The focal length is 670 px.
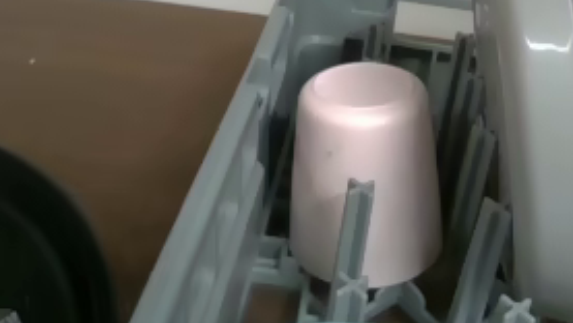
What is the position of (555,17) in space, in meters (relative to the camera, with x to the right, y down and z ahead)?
(0.083, -0.044, 0.197)

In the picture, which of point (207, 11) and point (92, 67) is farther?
point (207, 11)

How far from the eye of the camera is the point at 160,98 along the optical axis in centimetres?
48.2

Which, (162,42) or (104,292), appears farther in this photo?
(162,42)

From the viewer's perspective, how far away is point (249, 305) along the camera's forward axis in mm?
317

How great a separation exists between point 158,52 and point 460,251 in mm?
305

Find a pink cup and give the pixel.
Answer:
[369,166]

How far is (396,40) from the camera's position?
1.449ft

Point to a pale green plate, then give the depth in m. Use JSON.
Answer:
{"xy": [536, 106], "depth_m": 0.199}

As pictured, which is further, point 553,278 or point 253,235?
point 253,235

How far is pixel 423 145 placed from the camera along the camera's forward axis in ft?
0.962

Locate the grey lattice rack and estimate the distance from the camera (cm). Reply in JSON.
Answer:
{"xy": [207, 210], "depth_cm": 23.2}

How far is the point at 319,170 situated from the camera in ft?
0.944

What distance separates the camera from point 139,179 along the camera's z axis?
40.6cm

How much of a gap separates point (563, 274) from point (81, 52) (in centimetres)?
41.5

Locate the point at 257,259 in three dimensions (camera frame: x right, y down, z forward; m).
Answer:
(-0.013, 0.047, 0.330)

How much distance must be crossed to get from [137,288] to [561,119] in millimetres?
220

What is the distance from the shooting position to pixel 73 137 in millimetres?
437

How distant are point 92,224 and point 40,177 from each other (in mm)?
46

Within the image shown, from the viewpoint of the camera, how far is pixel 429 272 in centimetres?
33.8
